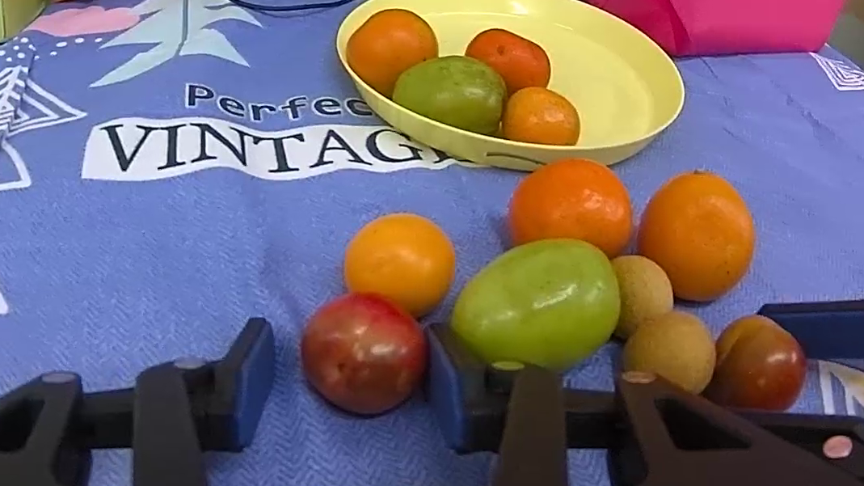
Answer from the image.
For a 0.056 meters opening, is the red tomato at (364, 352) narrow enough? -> yes
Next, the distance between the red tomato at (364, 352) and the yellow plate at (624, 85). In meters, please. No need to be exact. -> The distance is about 0.25 meters.
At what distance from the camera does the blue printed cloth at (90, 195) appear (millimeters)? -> It's about 212 millimeters away.
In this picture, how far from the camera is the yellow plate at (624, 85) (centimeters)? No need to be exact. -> That's 31 centimeters.
